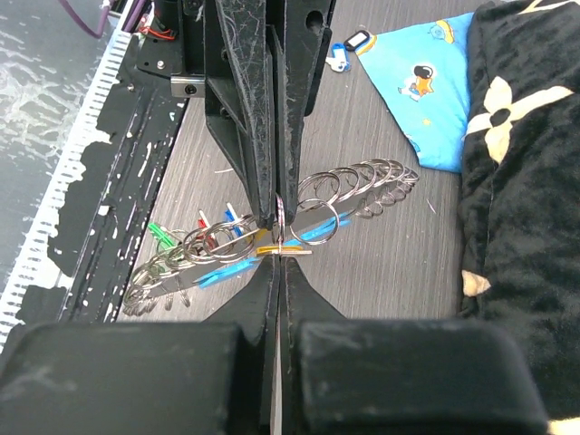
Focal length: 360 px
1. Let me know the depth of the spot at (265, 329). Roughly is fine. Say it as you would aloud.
eight centimetres
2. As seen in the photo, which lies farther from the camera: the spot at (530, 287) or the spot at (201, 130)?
the spot at (201, 130)
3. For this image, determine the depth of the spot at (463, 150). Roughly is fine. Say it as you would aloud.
fifty centimetres
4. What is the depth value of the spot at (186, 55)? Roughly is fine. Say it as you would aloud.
eighteen centimetres
